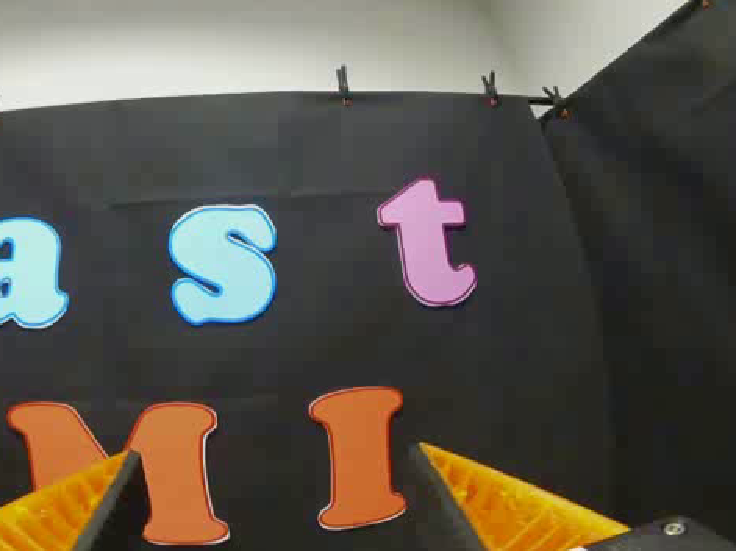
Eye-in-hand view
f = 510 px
the surface at (346, 337) distance from lens:
0.823 meters.
Euclidean the surface at (94, 86)–the surface at (577, 334):
1.821 meters.
measured distance the surface at (363, 492) to the surface at (491, 110):
0.959 meters.
